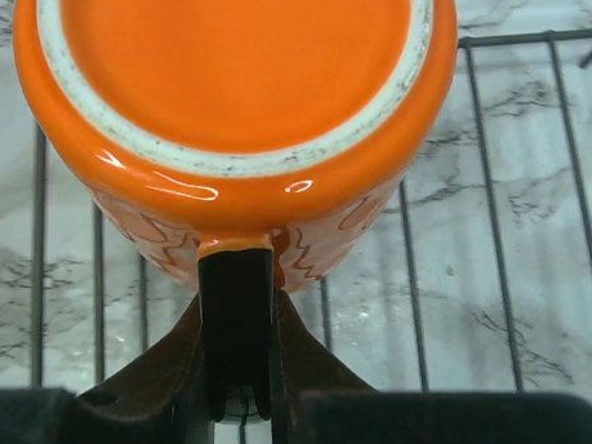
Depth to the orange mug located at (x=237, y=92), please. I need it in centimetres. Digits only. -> 8.4
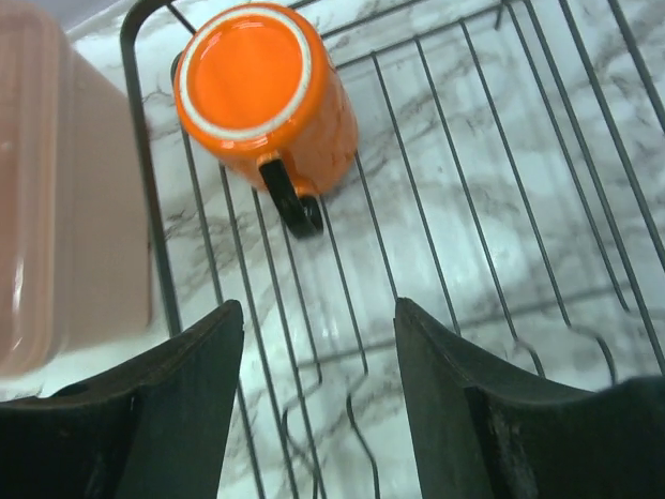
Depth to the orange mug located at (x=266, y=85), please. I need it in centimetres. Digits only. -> 20.5
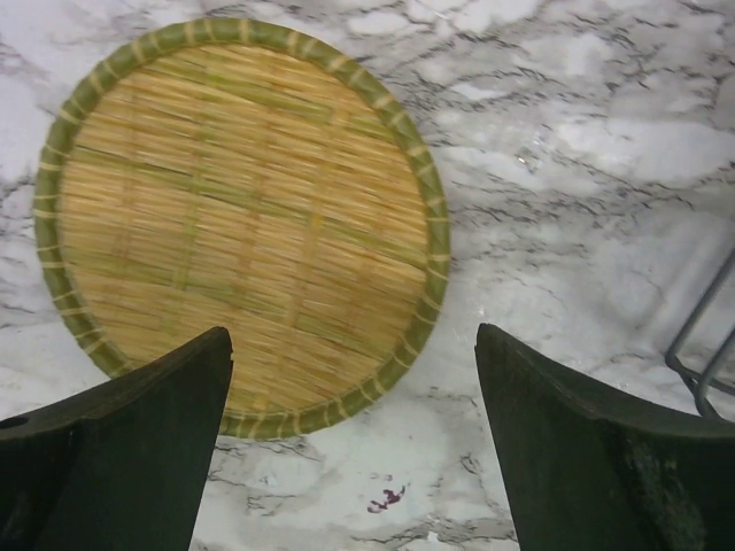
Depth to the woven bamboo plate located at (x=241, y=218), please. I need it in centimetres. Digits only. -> 19.9
